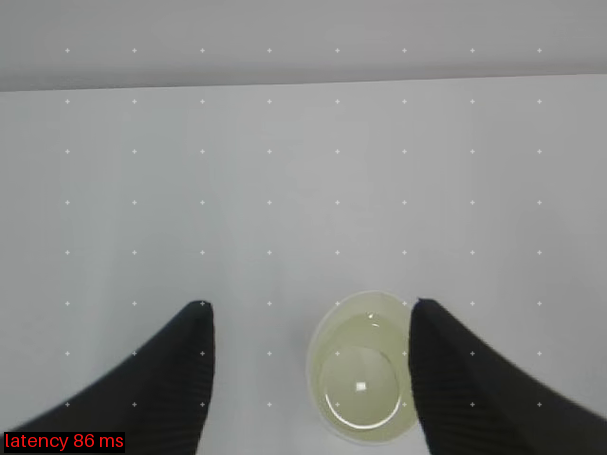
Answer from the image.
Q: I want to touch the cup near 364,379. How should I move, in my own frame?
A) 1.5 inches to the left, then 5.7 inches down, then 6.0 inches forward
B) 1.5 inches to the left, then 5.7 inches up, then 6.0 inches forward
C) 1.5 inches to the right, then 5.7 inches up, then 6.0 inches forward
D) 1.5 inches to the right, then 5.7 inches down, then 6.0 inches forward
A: D
